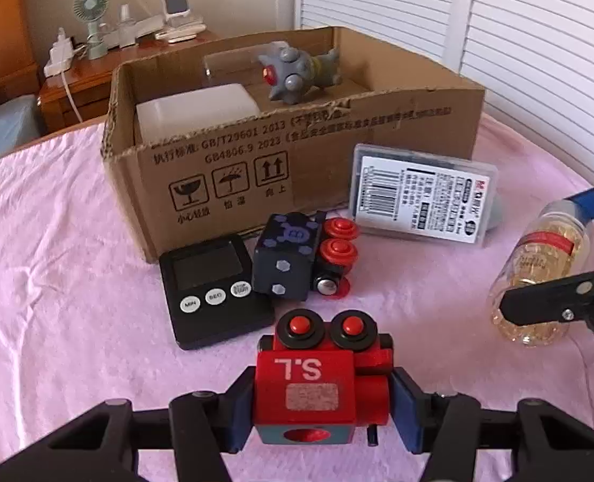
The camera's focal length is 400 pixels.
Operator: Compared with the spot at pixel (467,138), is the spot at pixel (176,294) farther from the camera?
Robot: no
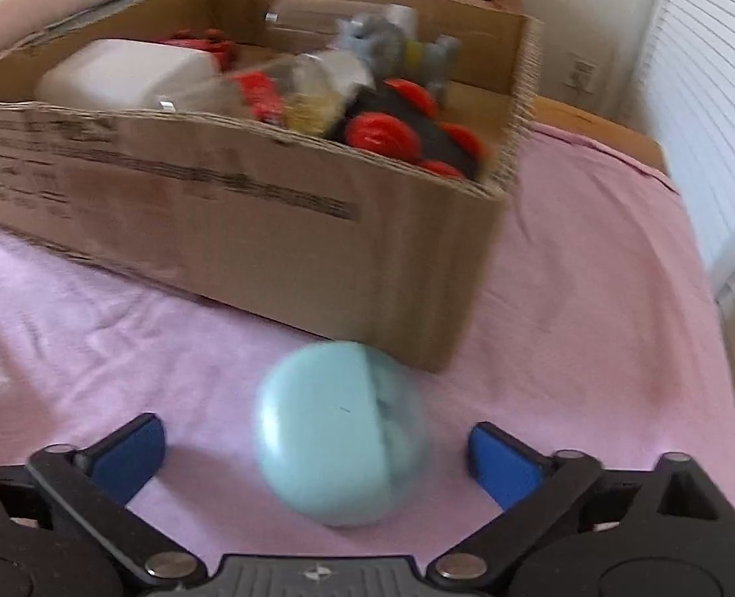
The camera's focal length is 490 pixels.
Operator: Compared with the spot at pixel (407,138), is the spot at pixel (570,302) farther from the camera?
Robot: yes
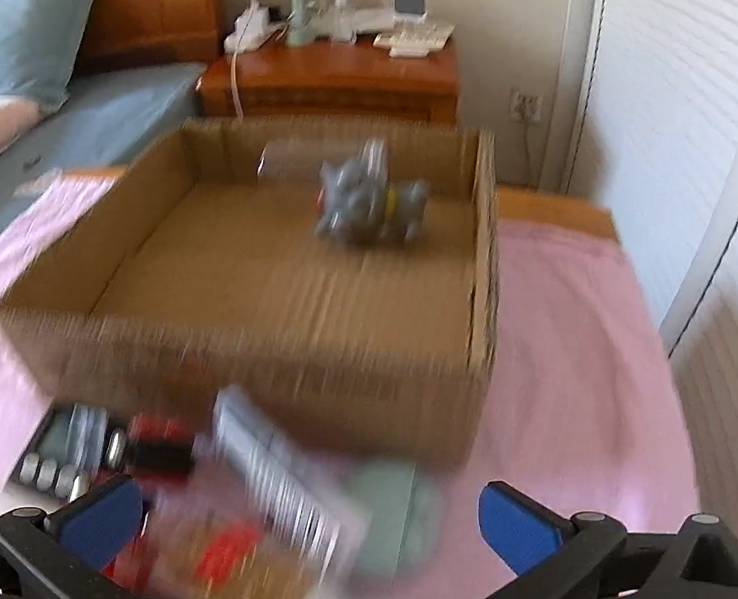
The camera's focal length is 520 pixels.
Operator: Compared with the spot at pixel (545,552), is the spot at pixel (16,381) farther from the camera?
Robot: yes
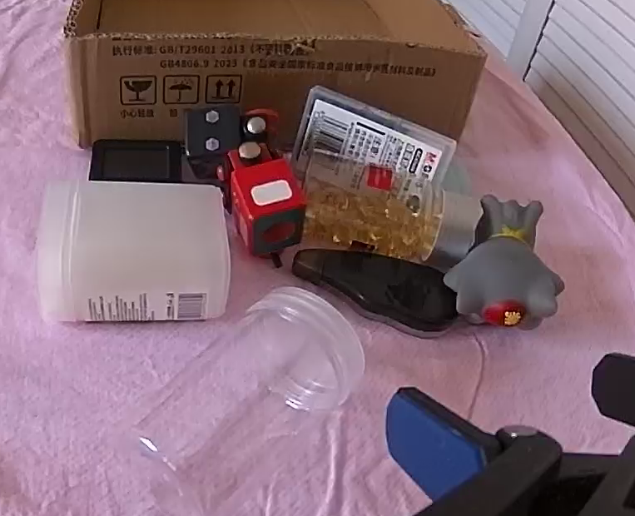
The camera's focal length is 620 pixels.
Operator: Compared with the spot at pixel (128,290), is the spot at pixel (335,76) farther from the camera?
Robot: yes
